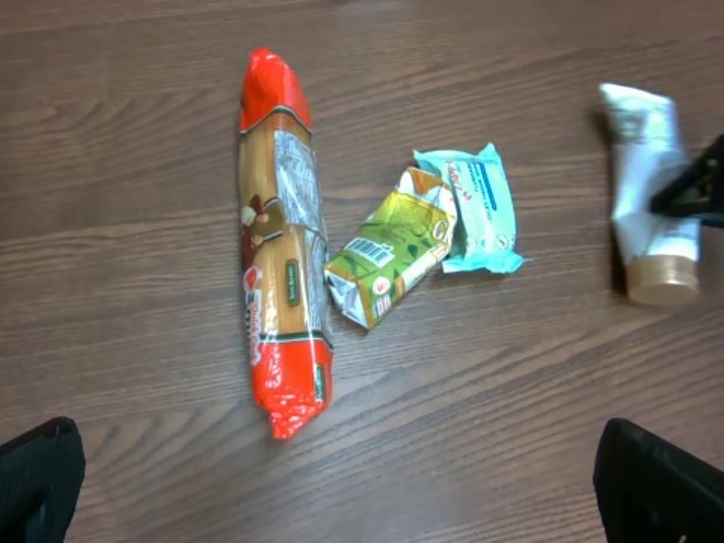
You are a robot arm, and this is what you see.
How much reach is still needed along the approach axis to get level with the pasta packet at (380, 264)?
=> 10in
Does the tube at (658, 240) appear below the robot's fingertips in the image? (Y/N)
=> N
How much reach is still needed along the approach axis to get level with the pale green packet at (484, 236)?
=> 11in
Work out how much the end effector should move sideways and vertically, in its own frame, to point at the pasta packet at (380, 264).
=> right: 1in and down: 3in
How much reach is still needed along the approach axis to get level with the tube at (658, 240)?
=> 12in
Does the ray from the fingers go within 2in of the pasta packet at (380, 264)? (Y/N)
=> N
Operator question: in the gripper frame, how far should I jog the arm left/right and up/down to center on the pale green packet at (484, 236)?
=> right: 5in and down: 3in
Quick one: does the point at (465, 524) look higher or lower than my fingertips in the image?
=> lower
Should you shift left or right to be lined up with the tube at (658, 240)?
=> right
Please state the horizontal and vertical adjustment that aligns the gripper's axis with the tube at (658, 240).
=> right: 11in and down: 3in
